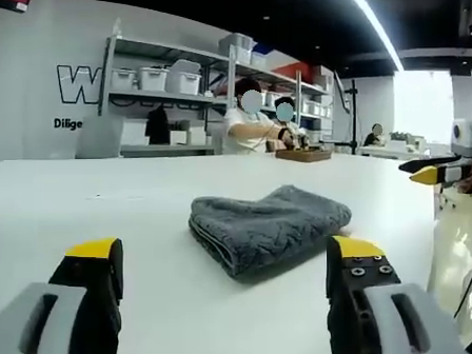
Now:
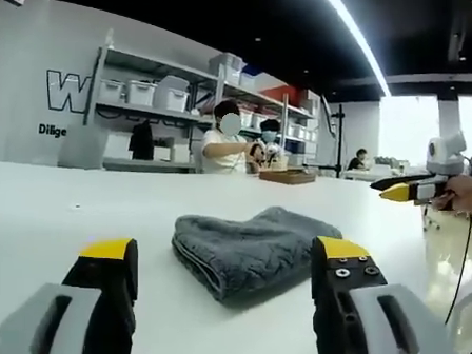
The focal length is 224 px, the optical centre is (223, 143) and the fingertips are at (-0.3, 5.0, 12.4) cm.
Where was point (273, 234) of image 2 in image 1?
[282, 212]
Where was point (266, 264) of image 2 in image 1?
[274, 242]
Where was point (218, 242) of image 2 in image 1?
[231, 221]
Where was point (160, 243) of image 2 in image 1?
[177, 225]
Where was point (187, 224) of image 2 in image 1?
[202, 206]
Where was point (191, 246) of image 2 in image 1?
[205, 225]
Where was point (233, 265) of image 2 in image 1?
[243, 243]
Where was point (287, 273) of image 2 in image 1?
[296, 250]
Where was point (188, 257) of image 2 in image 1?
[203, 236]
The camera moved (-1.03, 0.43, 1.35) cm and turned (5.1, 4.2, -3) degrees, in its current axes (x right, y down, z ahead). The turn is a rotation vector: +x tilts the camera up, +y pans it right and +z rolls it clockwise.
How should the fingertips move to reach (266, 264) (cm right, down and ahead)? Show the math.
In image 1: (274, 242)
Lens distortion: large, but it has little effect on this depth
Without the rotation = (274, 242) rotated by (-5.1, -4.2, 3) degrees = (253, 268)
Shift in x = 253 - 266 = -13 px
Pixels from centre = 253 - 223 = 30 px
Depth = (focal length * move right - pixels from centre * move ahead) / shift = (224 * (-1.03) - 30 * 1.35) / (-13) = (-230.72 - 40.5) / (-13) = -271.22 / (-13) = 20.9 cm
Right of the camera: about 4.5 cm
Down from the camera: about 12.9 cm
Offset = (right, down, depth) - fingertips = (4.5, 12.9, 20.9) - (-0.3, 5.0, 12.4) = (4.8, 7.9, 8.5) cm
Is that point where the fingertips would close? no
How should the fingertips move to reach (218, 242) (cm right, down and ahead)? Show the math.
In image 1: (231, 221)
Lens distortion: small
Without the rotation = (231, 221) rotated by (-5.1, -4.2, 3) degrees = (210, 244)
Shift in x = 210 - 218 = -8 px, too small to triangulate
Depth: about 25.5 cm
Right of the camera: about -0.6 cm
Down from the camera: about 12.2 cm
Offset = (right, down, depth) - fingertips = (-0.6, 12.2, 25.5) - (-0.3, 5.0, 12.4) = (-0.3, 7.2, 13.1) cm
Is that point where the fingertips would close? no
